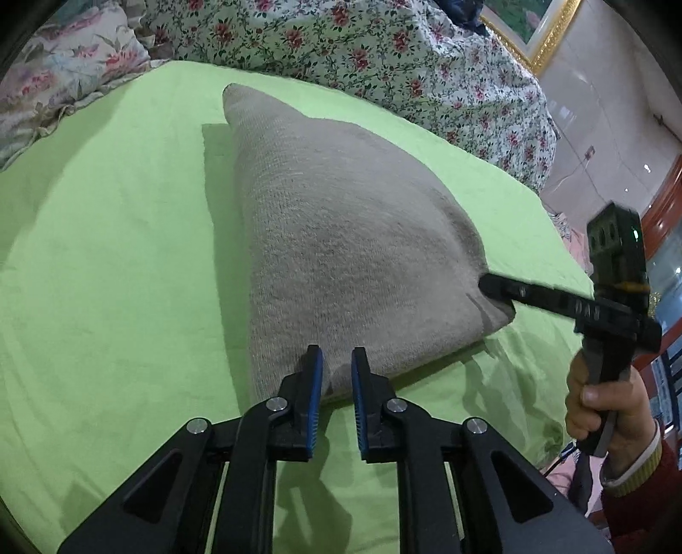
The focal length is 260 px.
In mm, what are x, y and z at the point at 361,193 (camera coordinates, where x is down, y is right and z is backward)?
(-62, 17, -167)

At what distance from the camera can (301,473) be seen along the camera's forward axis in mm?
112

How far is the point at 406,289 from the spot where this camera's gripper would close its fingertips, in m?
0.06

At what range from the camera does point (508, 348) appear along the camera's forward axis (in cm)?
24.3

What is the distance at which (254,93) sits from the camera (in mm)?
211

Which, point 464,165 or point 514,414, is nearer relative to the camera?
point 514,414

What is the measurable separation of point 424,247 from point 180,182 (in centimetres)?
21.1

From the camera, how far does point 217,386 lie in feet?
0.40

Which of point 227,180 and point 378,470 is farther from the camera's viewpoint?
point 227,180

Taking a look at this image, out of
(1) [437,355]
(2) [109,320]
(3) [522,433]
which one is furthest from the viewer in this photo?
(3) [522,433]

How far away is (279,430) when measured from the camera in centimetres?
7.1

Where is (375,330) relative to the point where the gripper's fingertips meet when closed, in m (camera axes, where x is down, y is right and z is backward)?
(-0.011, 0.022, -0.011)

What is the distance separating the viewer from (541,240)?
1.674 feet

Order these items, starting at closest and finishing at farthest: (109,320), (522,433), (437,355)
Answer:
(109,320), (437,355), (522,433)

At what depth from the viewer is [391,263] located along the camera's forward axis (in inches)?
6.36

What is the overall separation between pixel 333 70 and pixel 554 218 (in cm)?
152.4

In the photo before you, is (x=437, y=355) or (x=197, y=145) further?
(x=197, y=145)

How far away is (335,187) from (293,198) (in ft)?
0.10

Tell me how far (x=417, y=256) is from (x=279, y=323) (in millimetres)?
110

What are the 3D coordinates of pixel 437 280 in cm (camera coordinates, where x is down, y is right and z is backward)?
(-0.5, 7.5, -18.6)

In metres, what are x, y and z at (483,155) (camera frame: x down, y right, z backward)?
(-0.404, 0.456, -0.649)

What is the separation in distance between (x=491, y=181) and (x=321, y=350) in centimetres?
67.2

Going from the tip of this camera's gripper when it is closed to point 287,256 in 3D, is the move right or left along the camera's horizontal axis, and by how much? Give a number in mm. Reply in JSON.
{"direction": "left", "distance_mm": 24}

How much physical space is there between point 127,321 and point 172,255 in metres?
0.06

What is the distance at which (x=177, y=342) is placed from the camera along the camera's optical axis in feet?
0.41

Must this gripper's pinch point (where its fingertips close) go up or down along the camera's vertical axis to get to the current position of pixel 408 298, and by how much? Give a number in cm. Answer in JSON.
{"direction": "up", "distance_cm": 2.7}

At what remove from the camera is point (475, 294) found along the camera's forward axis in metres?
0.20
